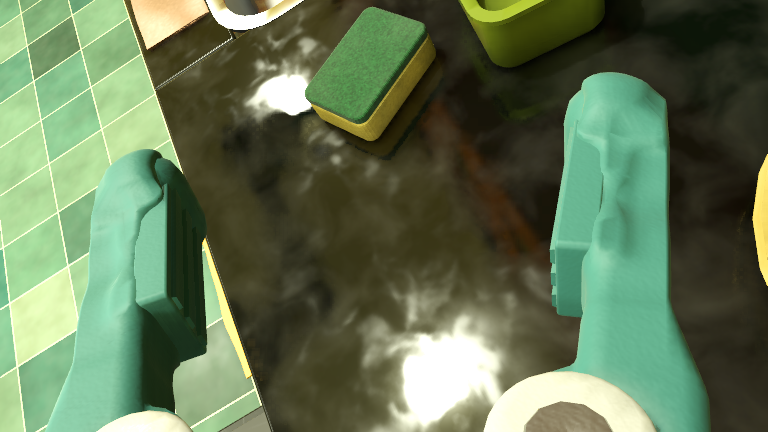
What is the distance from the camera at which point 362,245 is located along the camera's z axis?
425 mm

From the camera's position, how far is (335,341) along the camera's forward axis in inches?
15.82

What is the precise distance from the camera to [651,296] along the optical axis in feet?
0.251

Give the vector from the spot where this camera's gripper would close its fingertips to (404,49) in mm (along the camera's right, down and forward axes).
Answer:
(17, -108, 320)

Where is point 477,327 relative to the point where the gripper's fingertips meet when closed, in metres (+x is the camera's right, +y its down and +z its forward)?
(0.059, 0.079, 0.252)

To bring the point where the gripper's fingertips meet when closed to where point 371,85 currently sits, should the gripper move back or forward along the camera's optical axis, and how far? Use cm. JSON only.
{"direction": "forward", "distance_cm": 31.7}

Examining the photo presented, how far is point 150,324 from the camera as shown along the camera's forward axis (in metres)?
0.094

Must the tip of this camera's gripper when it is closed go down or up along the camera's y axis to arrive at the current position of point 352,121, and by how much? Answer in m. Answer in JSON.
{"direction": "up", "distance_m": 0.055}

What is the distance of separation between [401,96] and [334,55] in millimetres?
60

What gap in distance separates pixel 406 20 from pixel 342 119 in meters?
0.087

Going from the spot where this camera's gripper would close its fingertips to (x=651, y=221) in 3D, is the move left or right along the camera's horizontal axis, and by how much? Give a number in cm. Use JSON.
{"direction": "right", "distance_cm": 3.9}

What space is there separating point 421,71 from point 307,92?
8.6 cm

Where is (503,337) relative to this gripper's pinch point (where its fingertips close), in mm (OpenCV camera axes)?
(73, 84, 244)

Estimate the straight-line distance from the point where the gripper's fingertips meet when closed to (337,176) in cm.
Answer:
33.6

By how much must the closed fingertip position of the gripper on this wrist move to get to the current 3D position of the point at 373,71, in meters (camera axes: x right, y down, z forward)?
(-0.005, -0.092, 0.321)

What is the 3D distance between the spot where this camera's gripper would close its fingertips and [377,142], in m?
0.337

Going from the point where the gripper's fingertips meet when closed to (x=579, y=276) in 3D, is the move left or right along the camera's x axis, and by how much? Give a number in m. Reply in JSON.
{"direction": "right", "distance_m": 0.030}

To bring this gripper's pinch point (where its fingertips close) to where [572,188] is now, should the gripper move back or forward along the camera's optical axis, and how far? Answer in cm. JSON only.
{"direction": "back", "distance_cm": 3.0}

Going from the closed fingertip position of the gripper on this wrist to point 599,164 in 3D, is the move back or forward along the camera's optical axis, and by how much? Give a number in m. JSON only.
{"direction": "back", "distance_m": 0.028}

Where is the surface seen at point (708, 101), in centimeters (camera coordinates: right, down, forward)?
(20.2, -7.1, 38.4)
